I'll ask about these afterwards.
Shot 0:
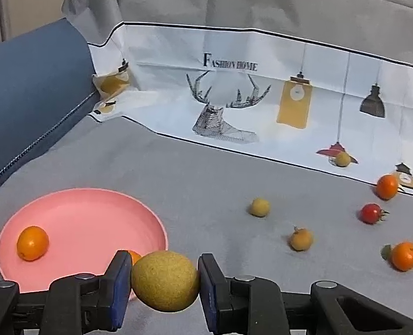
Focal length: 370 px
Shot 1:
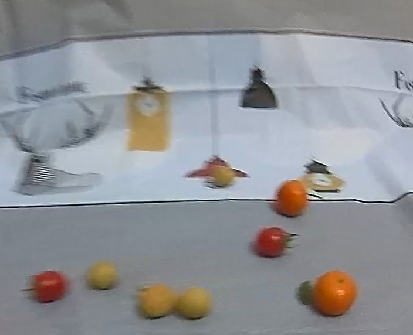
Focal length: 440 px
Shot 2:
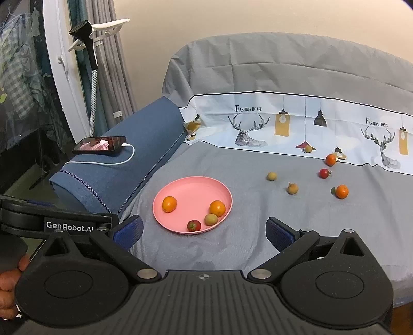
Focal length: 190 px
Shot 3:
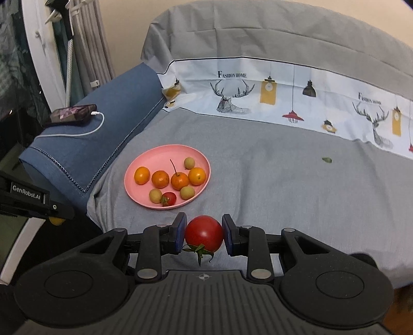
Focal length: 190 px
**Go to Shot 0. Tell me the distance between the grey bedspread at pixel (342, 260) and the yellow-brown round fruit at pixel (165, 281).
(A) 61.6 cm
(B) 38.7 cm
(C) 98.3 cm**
B

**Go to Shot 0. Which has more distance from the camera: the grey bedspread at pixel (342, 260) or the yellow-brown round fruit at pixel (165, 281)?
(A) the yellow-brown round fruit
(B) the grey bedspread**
B

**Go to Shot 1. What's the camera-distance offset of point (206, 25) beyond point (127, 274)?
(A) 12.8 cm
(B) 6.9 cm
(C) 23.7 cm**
C

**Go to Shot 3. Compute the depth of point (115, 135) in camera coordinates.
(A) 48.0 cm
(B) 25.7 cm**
A

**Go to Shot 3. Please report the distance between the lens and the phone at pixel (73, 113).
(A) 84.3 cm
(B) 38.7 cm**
B

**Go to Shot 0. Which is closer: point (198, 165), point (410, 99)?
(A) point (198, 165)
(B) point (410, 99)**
A

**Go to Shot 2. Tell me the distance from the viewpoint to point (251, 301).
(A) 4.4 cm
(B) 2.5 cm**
A

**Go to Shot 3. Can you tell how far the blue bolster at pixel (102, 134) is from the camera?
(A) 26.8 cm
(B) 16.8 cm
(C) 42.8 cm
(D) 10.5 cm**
C

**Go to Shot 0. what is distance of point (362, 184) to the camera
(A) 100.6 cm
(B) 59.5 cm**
B

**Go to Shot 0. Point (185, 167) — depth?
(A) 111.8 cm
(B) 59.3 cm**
B

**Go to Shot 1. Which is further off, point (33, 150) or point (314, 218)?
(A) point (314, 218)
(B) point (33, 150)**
B

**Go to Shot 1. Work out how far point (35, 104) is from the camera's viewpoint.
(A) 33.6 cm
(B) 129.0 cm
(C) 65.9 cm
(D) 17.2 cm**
C

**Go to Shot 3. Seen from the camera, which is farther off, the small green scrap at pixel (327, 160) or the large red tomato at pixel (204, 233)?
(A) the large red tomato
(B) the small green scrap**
B

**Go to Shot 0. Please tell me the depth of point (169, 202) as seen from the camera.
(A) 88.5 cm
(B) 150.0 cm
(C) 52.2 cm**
C

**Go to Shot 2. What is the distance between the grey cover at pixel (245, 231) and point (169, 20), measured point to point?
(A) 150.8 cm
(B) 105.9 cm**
B

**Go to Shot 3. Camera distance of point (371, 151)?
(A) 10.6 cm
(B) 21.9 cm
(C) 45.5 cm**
C

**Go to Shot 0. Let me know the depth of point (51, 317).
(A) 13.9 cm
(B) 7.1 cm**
B

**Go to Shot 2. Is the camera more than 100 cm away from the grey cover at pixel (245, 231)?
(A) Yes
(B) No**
B

